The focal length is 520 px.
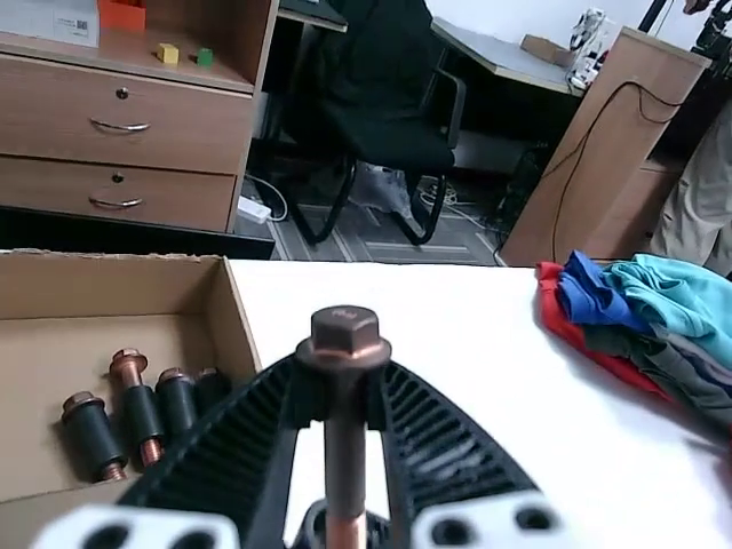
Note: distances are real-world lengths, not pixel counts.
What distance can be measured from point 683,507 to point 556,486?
10.1cm

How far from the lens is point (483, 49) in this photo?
6.446ft

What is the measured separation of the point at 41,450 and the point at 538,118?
243.6 cm

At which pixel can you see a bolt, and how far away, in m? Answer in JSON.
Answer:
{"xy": [343, 334], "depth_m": 0.118}

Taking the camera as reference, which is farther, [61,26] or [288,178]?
[288,178]

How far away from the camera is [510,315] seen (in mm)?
490

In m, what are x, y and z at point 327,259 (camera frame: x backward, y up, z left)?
(-1.709, 0.048, 0.130)

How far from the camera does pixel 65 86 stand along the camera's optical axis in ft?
3.018

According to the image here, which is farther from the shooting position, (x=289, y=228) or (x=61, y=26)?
(x=289, y=228)

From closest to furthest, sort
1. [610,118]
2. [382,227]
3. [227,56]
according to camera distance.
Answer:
[227,56]
[610,118]
[382,227]

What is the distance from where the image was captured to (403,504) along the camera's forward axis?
0.268ft

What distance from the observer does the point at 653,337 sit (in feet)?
1.388

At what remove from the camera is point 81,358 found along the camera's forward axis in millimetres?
306

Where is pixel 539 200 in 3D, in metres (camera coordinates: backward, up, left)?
(-2.005, 0.283, -0.669)

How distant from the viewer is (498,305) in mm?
496

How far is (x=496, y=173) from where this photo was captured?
2545 mm

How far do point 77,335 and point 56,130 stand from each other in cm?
82.1

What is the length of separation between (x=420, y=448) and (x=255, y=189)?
1.896 m
